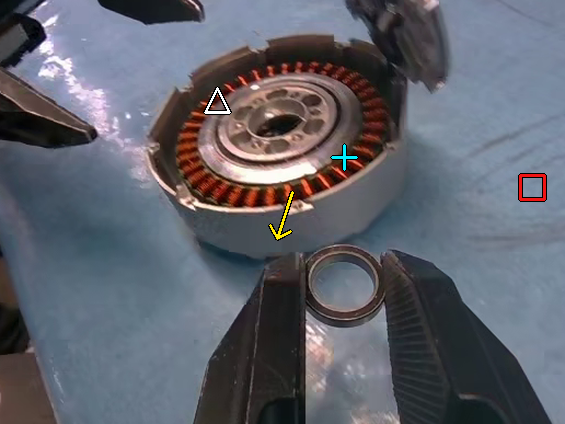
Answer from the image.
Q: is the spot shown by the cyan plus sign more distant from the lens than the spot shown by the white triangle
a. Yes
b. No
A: b
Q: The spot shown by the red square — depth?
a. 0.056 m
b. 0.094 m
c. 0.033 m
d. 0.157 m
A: d
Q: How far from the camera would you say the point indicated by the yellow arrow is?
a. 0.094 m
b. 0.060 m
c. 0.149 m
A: c
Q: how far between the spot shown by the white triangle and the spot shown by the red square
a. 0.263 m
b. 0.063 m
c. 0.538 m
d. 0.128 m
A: d
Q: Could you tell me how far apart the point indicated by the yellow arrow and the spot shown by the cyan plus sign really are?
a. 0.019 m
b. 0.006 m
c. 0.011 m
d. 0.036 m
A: d
